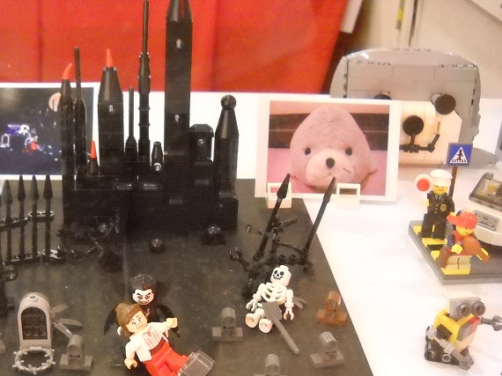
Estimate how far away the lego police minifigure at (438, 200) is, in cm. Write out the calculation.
Endpoints: (436, 169), (441, 239)
Physical size ≈ 4.4 cm
Size in the image = √((441 − 436)² + (239 − 169)²) = 70 px
Focal length ≈ 830 px
Distance = focal length × physical size ÷ size in the image = 830 × 4.4 ÷ 70 = 52.2 cm
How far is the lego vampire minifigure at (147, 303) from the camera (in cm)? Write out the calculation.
Endpoints: (103, 332), (175, 317)
Physical size ≈ 3.7 cm
Size in the image = √((175 − 103)² + (332 − 317)²) = 74 px
Distance = focal length × physical size ÷ size in the image = 830 × 3.7 ÷ 74 = 41.5 cm
